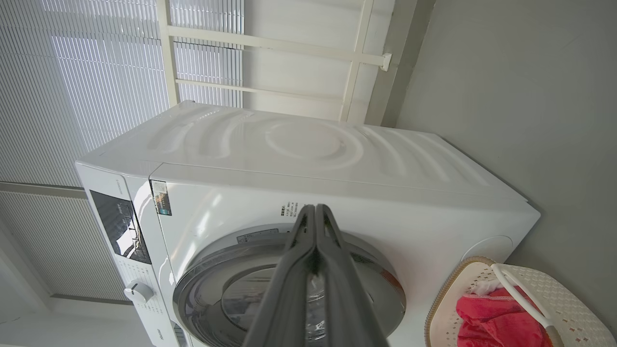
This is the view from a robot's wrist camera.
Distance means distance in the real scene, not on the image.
Prompt: I'd like to know the distance between point 143,256 and point 189,297.
Response: 0.118 m.

Prompt: Could you work out the distance between point 505,228 and point 327,169?
Response: 0.335 m.

Prompt: Depth reading at point 505,228?
Response: 0.413 m.

Prompt: How far back from the lens is point 327,169?
Response: 0.445 m.

Prompt: depth from camera for point 143,256
Response: 0.445 m.

Prompt: I'd like to know how much farther point 222,113 is than point 401,305 from where the camera is.
Response: 0.188 m.

Prompt: what depth is point 189,297 at
Response: 0.429 m.

Prompt: What is the distance between the camera and point 272,210?
Response: 0.387 m.

